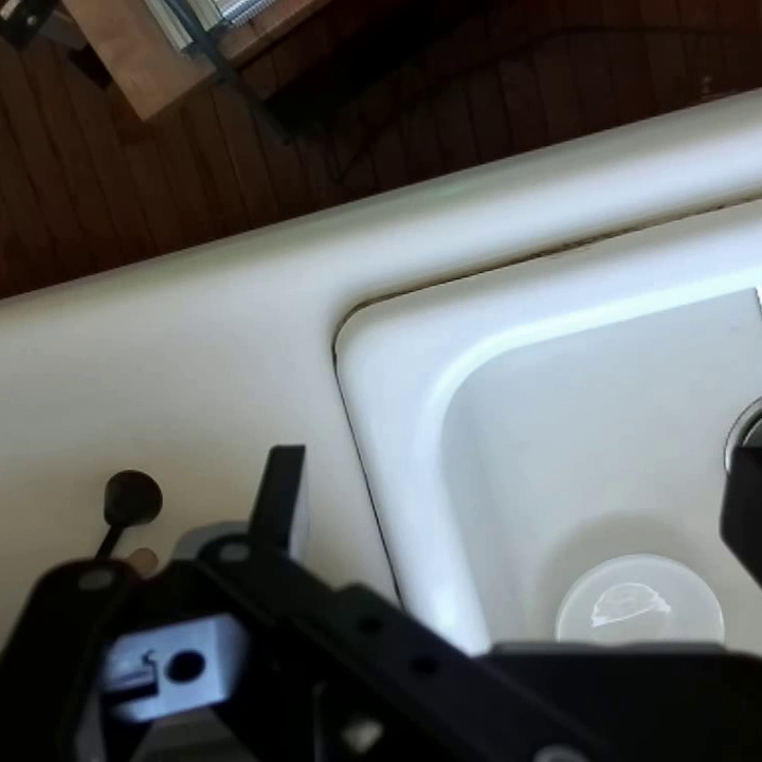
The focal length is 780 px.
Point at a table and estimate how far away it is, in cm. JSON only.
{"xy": [6, 422], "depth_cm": 45.9}
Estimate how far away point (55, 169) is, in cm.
132.4
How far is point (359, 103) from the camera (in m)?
1.28
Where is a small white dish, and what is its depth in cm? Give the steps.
Location: (639, 609)
Endpoints: (563, 600), (716, 597)
Size in the image = sqrt((716 - 563)^2 + (600 - 597)^2) = 153 px
Actual size ≈ 12.8 cm
Distance from the camera = focal length * actual size / size in the image = 780 * 12.8 / 153 = 65.3 cm
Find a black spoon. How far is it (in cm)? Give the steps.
Location: (133, 499)
Endpoints: (102, 512), (156, 518)
Size in the image = sqrt((156 - 102)^2 + (518 - 512)^2) = 54 px
Actual size ≈ 3.1 cm
Distance from the camera = focal length * actual size / size in the image = 780 * 3.1 / 54 = 44.8 cm
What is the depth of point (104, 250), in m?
1.36
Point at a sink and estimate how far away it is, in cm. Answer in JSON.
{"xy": [409, 443], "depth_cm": 43.6}
